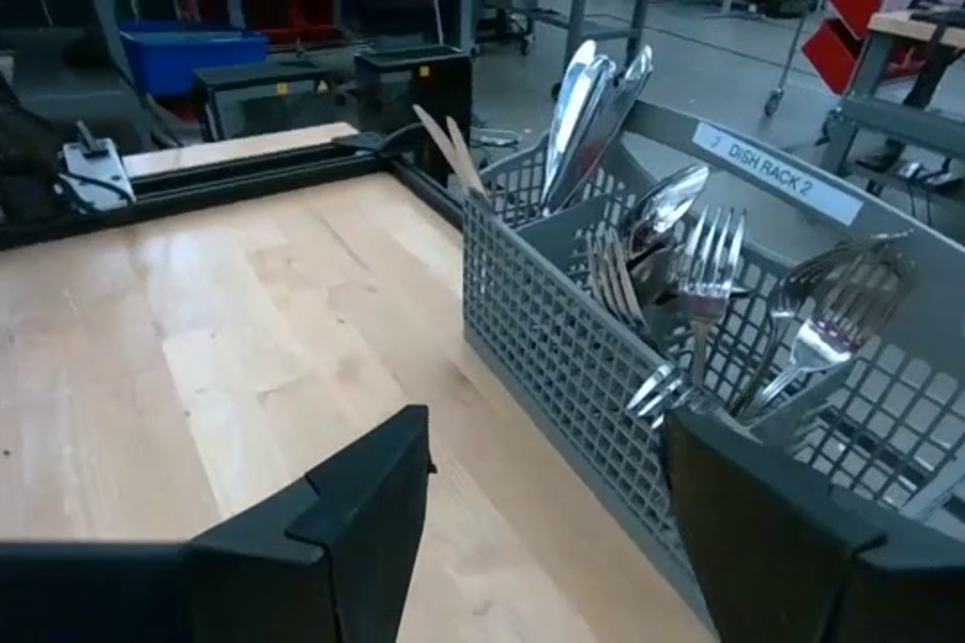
In its own frame, the gripper should go toward the basket at (x=894, y=425) by 179 millimetres right and 85 millimetres down.
The left-right offset of the silverware at (x=712, y=258) with respect to the end effector is 109 millimetres right.
To be level with the basket at (x=894, y=425), the gripper must still advance 141 millimetres.
Ignoring sideways offset, the silverware at (x=712, y=258) is ahead of the fingertips along the gripper's pointing direction by 213 millimetres.
